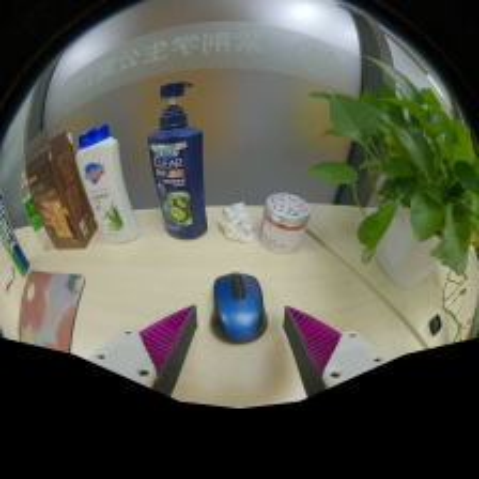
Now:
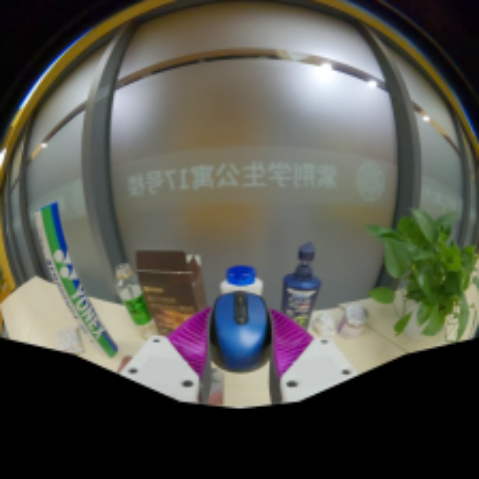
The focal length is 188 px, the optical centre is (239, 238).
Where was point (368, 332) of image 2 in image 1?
[315, 248]
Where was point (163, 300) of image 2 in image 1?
[38, 189]
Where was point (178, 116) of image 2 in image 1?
out of view
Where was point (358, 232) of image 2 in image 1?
[302, 109]
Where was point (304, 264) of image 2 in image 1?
[171, 103]
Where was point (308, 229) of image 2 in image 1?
[223, 97]
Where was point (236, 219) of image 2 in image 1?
[133, 96]
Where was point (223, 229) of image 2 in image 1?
[120, 111]
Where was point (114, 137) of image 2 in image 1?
out of view
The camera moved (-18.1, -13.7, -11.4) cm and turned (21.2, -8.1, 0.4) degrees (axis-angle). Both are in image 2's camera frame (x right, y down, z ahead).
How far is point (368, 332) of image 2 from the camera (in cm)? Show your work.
In image 1: (315, 248)
Lens distortion: too large to triangulate
Depth ≈ 36.8 cm
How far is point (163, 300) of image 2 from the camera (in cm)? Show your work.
In image 1: (38, 189)
Lens distortion: too large to triangulate
Depth ≈ 33.7 cm
